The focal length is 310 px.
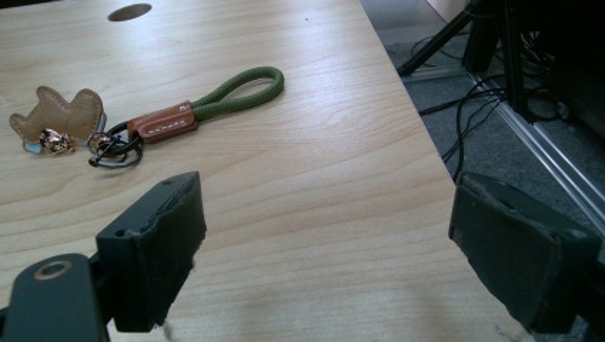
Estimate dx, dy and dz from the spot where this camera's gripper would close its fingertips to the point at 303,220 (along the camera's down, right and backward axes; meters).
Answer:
(0.016, -0.008, -0.026)

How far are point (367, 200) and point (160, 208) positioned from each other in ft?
0.307

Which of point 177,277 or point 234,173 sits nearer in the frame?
point 177,277

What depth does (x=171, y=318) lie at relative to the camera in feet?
0.379

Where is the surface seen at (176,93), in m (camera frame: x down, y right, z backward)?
(-0.056, -0.090, -0.223)

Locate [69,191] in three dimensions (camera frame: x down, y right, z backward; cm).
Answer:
(1.1, -12.6, -16.7)

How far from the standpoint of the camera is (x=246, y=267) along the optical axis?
0.126 metres

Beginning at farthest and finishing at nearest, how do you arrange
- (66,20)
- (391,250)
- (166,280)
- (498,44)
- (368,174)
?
(498,44)
(66,20)
(368,174)
(391,250)
(166,280)

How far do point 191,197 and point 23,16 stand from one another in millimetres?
475

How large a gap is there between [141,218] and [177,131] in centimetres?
12.6

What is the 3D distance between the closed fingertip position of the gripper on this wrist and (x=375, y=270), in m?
0.038

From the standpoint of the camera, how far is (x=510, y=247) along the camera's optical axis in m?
0.069

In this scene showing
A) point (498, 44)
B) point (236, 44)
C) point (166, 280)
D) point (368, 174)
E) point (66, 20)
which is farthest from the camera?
point (498, 44)

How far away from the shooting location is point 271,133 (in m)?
0.181

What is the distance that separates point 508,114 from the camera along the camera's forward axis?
3.411 feet

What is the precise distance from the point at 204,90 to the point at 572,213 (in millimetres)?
959

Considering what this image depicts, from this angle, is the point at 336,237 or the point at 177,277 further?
the point at 336,237

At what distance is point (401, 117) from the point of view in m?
0.177

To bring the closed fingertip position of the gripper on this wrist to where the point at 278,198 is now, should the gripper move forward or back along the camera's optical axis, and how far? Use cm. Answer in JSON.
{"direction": "forward", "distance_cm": 3.6}

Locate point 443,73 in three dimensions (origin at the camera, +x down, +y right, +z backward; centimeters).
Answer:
(-38.5, 55.8, -122.0)

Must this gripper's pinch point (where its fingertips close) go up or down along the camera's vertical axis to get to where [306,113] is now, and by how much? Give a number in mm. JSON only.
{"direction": "up", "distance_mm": 42}

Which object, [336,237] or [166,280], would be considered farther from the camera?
[336,237]

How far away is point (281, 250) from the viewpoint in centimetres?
13.0

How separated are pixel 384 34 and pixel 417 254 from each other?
1.607m

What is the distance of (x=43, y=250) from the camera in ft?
0.470

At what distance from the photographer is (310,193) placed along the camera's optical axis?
148 mm
